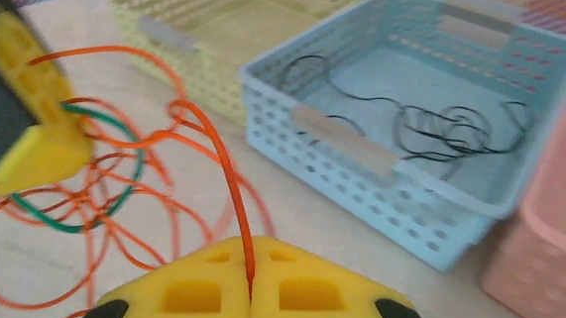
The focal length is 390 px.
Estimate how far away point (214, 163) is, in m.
0.351
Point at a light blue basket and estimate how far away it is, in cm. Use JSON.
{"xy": [386, 46], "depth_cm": 51.5}
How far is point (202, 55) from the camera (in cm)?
36.2
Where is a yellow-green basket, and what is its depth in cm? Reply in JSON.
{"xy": [210, 18], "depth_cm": 56.8}
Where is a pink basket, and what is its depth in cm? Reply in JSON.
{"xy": [524, 277], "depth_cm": 23.1}
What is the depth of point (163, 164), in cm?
34.8
